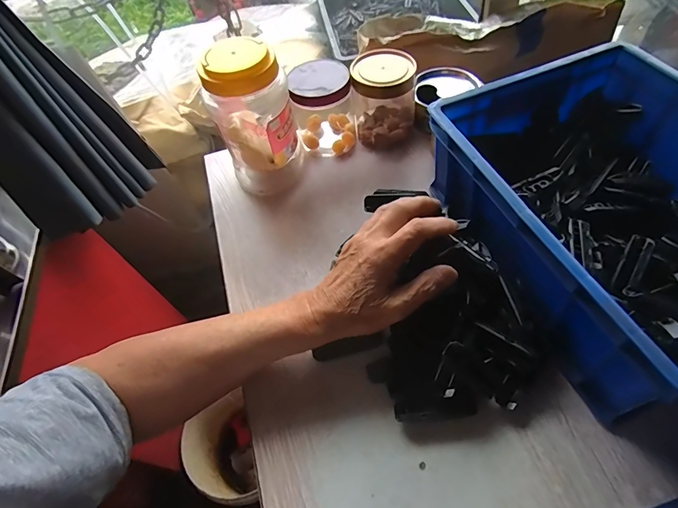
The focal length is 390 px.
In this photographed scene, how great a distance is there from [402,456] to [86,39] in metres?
2.217

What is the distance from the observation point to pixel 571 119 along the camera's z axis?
0.470m

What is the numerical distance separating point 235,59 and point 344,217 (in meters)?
0.219

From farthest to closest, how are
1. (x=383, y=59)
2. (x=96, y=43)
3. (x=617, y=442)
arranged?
(x=96, y=43) → (x=383, y=59) → (x=617, y=442)

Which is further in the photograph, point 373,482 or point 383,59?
point 383,59

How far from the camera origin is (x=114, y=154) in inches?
27.27

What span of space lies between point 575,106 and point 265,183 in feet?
1.363

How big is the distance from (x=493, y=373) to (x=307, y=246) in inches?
10.24

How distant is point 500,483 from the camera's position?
0.318 meters

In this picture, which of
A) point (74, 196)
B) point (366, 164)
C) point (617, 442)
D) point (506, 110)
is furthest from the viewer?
point (74, 196)

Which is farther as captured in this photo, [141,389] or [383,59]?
[383,59]

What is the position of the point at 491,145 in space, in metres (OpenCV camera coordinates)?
(0.232, -0.165, 0.574)

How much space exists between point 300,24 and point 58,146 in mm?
873

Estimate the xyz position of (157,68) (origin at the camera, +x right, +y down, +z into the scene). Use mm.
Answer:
(-521, -541, 1195)

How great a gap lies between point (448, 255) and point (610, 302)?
5.70 inches

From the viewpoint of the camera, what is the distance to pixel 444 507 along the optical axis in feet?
1.036

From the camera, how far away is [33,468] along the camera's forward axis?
25.3 cm

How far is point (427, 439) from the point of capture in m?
0.347

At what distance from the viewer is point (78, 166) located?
651mm

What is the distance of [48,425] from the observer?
0.280m

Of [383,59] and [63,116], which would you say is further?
[63,116]

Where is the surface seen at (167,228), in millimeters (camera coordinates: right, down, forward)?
(-463, -69, 1120)

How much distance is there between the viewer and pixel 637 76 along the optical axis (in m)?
0.423
